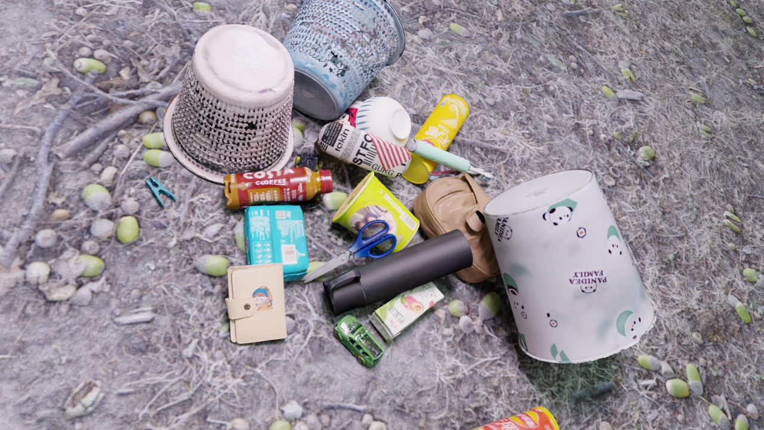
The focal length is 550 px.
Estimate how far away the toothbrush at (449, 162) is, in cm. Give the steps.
Edges: (407, 142), (491, 178)
Actual span across the view ~ 17.4 cm
Span in the image = sqrt((491 - 407)**2 + (178 - 142)**2) = 91 px
Distance from the camera = focal length * actual span / span in the image = 550 * 17.4 / 91 = 105.2 cm
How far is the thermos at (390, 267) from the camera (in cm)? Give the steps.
Edges: (327, 301), (469, 244)
Actual span across the view ~ 24.7 cm
Span in the image = sqrt((469 - 327)**2 + (301 - 244)**2) = 153 px
Distance from the camera = focal length * actual span / span in the image = 550 * 24.7 / 153 = 88.8 cm
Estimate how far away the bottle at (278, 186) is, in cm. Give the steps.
Edges: (223, 192), (332, 180)
Actual span across the view ~ 18.1 cm
Span in the image = sqrt((332 - 223)**2 + (192 - 180)**2) = 110 px
Distance from the camera = focal length * actual span / span in the image = 550 * 18.1 / 110 = 90.5 cm
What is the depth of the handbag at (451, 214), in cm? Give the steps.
Edges: (430, 181), (498, 272)
Actual span across the view ~ 20.9 cm
Span in the image = sqrt((498 - 430)**2 + (272 - 181)**2) = 114 px
Distance from the camera = focal length * actual span / span in the image = 550 * 20.9 / 114 = 100.8 cm
